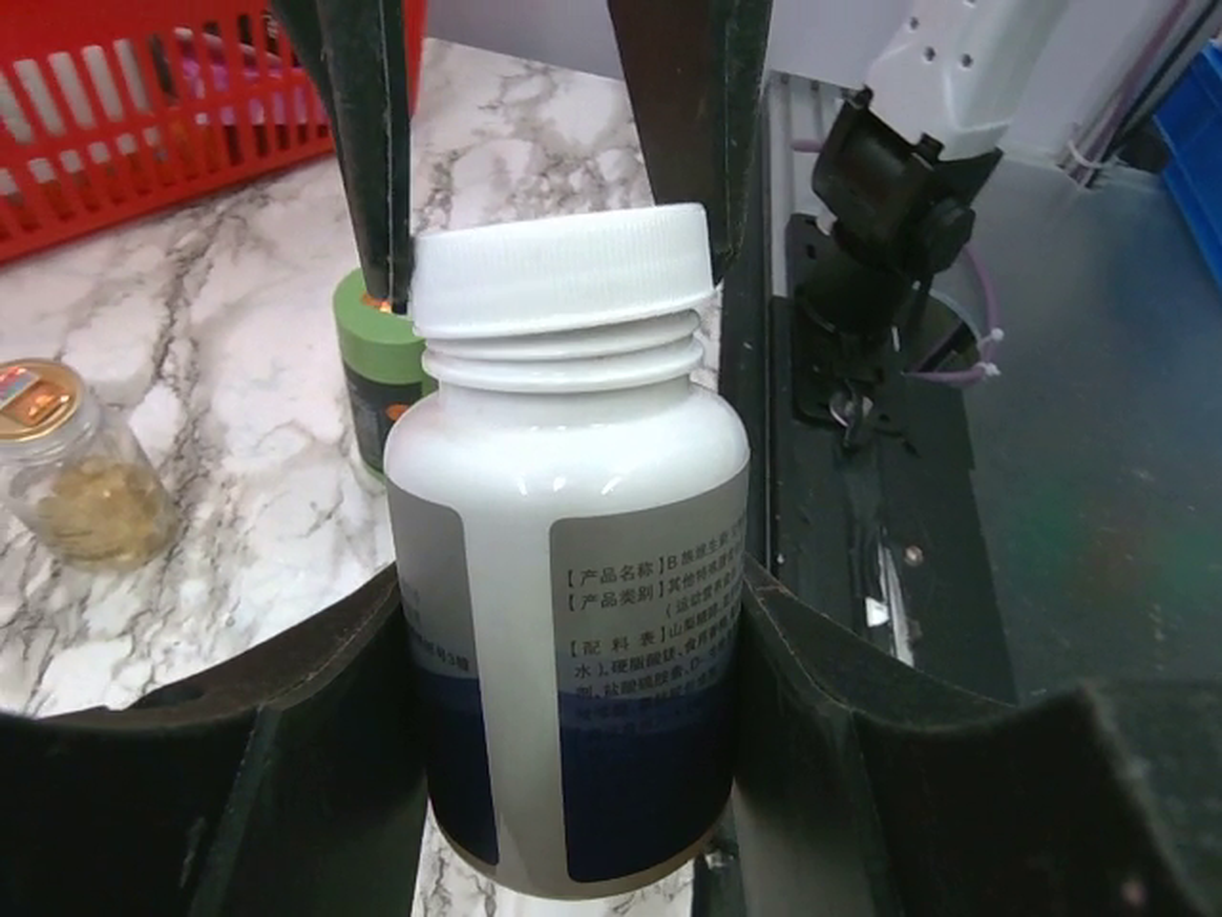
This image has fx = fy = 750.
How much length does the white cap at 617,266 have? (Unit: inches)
Maybe 1.4 inches.
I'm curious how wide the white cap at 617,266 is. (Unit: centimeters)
It measures about 1.2 centimeters.
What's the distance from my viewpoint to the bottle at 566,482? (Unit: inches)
Estimated at 3.3 inches.
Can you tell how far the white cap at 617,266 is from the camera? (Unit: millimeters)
About 81 millimeters from the camera.
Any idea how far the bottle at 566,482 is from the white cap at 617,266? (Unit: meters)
Roughly 0.024 meters.
